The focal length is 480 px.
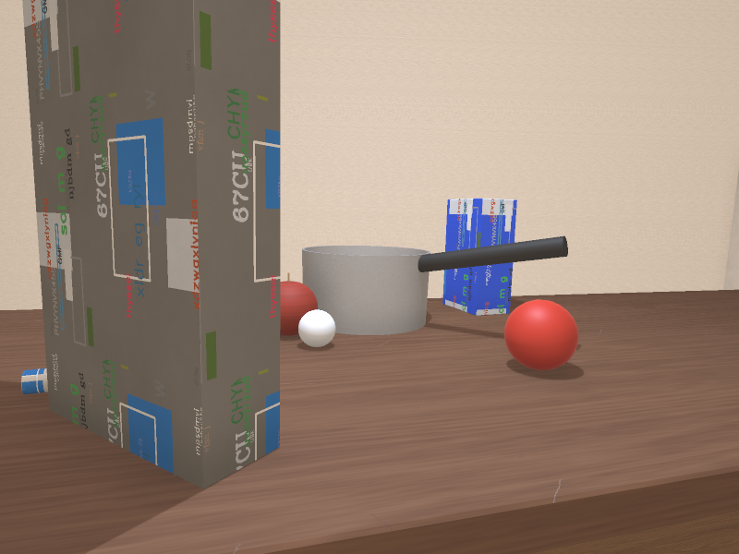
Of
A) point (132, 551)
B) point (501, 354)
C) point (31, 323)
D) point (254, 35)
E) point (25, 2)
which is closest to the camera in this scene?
point (132, 551)

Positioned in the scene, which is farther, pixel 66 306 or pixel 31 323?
pixel 31 323

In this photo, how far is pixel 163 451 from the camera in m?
0.264

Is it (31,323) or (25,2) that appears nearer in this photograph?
(25,2)

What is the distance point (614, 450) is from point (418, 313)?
32.0 centimetres

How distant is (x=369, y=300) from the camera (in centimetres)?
56.4

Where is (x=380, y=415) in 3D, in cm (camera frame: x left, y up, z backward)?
(-0.8, -10.0, -34.6)

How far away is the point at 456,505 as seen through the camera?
241mm

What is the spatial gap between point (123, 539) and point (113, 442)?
0.098 m

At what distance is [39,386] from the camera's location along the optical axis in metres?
0.363

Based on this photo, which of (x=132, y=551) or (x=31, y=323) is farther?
(x=31, y=323)

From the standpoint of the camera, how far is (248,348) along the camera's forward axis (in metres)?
0.265

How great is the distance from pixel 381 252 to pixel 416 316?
0.500ft

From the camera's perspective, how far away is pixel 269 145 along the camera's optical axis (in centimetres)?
26.3

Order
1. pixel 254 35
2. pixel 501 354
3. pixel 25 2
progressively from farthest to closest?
pixel 501 354 → pixel 25 2 → pixel 254 35

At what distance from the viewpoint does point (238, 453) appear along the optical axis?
26.6 centimetres

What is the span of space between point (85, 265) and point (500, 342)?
1.397 feet

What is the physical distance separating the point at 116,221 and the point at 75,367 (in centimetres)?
11.1

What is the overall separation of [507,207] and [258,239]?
1.666 feet

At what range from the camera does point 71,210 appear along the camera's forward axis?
294mm

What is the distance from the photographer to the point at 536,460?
287 mm

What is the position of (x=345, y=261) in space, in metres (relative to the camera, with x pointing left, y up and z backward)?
(0.029, 0.018, -0.560)

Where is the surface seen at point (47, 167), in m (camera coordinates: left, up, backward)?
(0.205, 0.070, -0.305)
